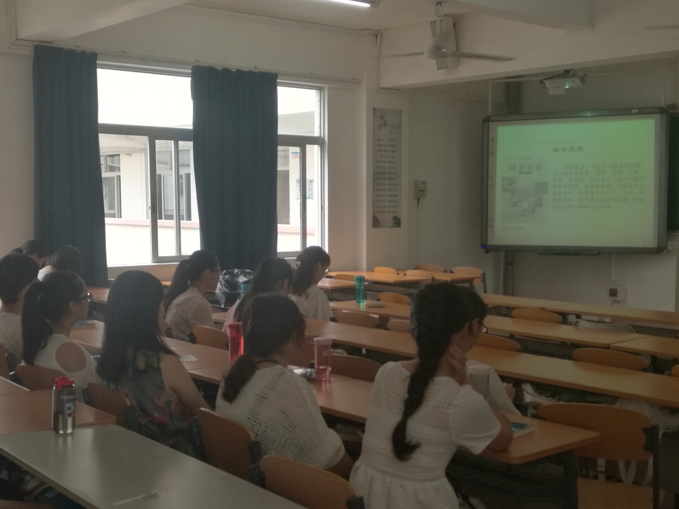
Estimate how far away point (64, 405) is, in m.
2.975
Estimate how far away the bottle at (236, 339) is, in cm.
425.3
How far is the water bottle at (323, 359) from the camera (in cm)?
395.3
